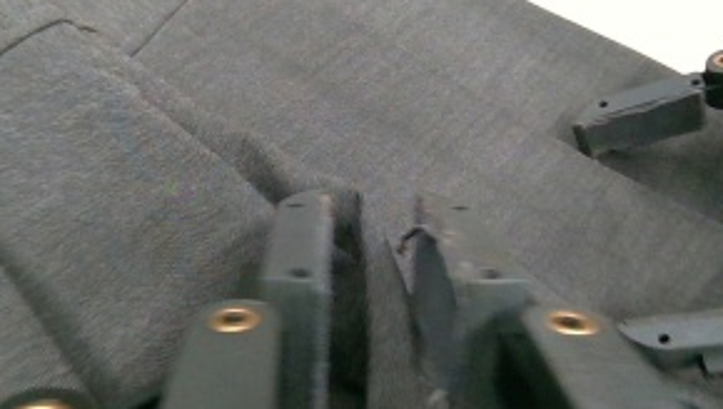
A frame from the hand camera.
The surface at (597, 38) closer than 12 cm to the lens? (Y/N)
N.
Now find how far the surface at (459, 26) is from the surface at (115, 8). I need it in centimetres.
Approx. 13.0 cm.
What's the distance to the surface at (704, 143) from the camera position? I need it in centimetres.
Approx. 22.2 cm.
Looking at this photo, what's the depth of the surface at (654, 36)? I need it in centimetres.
Approx. 25.8 cm.
